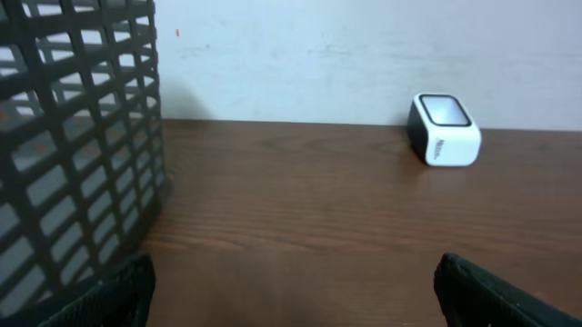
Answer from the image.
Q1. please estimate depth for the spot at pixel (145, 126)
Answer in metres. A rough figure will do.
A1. 0.28 metres.

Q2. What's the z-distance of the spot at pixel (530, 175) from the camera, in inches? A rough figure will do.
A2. 19 inches.

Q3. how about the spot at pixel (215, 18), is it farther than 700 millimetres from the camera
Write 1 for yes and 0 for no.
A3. 0

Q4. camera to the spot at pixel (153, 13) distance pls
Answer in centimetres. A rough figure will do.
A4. 27 centimetres.

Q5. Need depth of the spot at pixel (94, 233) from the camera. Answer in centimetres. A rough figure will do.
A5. 22 centimetres.

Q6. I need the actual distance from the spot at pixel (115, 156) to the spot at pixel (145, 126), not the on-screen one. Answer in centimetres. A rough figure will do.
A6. 5 centimetres.

